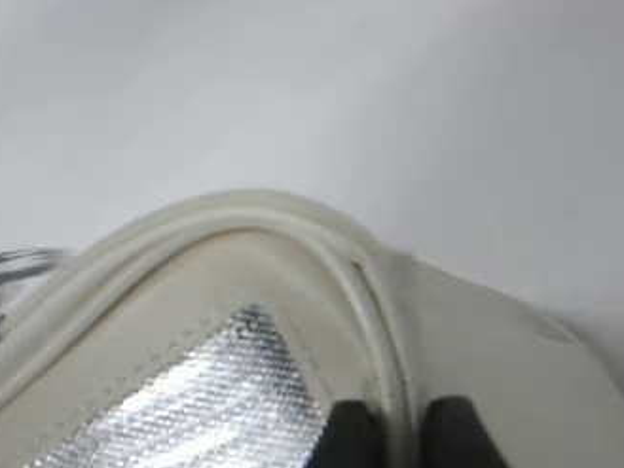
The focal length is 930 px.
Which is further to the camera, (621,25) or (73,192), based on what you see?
(73,192)

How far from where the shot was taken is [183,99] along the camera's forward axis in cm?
36.2

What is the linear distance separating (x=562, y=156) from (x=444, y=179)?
38mm

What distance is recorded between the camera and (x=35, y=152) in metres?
0.399

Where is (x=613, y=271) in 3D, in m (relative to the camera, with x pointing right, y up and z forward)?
(0.082, -0.010, 0.248)

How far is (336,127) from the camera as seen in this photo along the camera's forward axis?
31.7cm

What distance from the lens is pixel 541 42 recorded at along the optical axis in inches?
11.13

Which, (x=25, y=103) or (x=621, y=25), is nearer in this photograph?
(x=621, y=25)

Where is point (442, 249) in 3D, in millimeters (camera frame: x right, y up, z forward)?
(40, -5, 280)

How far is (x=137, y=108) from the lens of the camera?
375mm

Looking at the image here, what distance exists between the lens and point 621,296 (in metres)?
0.244

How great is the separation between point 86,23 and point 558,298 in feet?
0.810

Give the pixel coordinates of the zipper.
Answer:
(374,319)

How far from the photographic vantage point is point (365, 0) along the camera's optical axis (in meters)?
0.328

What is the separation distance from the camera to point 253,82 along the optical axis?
345 mm

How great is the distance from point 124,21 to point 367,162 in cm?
14.4

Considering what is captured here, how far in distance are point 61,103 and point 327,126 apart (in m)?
0.134
